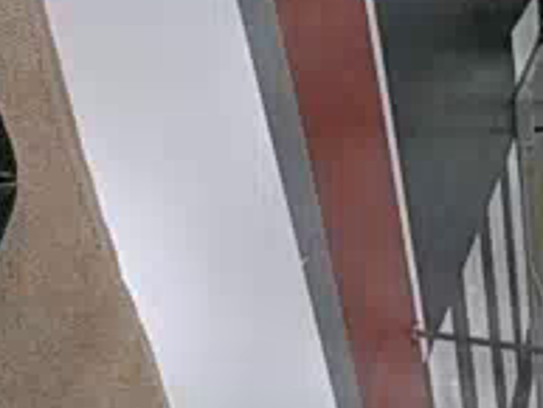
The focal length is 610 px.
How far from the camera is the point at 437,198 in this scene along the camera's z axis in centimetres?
385.5

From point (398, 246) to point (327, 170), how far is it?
36.99 inches

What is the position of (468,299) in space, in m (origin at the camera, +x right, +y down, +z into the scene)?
(1.404, 0.685, 4.545)

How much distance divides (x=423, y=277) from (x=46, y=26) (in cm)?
353.9

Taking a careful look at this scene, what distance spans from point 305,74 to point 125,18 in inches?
80.55

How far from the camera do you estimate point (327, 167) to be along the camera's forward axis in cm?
250.2

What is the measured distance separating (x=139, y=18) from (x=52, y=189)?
0.12 metres

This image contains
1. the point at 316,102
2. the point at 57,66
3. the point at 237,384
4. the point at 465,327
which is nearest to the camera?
the point at 57,66

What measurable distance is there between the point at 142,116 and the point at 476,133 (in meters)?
4.76

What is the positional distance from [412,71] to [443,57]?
672 millimetres

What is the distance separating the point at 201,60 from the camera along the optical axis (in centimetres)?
38.1

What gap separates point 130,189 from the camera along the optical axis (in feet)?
1.08

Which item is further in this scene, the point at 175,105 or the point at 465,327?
the point at 465,327

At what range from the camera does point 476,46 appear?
15.633 feet

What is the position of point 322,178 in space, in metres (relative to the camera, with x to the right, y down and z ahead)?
(0.195, -0.103, 2.452)

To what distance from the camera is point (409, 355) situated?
3.39 meters

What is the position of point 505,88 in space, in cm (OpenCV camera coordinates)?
(212.4, -106.3, 573.1)

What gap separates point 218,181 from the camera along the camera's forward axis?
40.2cm

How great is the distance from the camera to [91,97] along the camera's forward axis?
0.995ft

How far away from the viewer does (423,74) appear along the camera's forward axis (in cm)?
359.7

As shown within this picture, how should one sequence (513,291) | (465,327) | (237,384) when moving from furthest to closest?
(513,291) → (465,327) → (237,384)

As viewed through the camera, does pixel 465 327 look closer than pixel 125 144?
No

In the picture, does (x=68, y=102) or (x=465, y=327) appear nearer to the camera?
(x=68, y=102)
